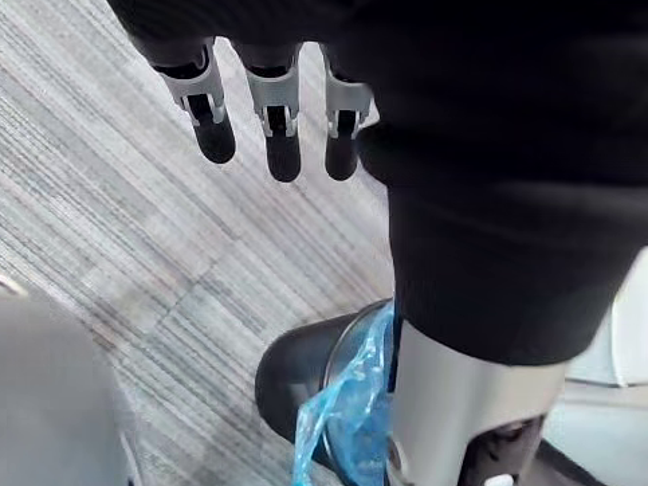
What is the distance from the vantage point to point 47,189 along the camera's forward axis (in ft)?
1.680

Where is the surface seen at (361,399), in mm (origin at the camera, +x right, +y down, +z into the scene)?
(32, 132, 346)

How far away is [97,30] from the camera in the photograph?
560mm

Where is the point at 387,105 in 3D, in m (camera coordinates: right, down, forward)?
(0.010, -0.021, 0.062)

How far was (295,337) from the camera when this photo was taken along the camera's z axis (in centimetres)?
55.5

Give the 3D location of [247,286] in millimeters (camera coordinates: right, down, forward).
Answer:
(-108, 61, 592)

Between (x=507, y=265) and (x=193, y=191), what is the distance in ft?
1.865

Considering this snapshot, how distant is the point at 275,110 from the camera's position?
162mm

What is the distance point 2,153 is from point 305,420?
1.504ft

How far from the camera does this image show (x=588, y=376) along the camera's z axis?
53.2 centimetres

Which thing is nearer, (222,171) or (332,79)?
(332,79)

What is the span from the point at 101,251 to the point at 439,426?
52.6cm

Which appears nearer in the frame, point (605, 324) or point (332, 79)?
point (332, 79)

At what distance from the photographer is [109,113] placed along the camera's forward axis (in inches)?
21.69

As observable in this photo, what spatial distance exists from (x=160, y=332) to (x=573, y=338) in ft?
1.767

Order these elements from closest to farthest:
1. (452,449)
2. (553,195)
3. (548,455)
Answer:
(553,195)
(452,449)
(548,455)

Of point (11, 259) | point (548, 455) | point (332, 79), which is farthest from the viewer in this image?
point (548, 455)

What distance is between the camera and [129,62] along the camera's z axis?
1.874ft

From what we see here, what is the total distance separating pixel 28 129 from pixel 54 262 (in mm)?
162

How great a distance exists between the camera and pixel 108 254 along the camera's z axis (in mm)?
528

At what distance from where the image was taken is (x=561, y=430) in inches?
24.84

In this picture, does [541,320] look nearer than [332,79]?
Yes

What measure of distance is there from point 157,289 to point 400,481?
49.2 centimetres
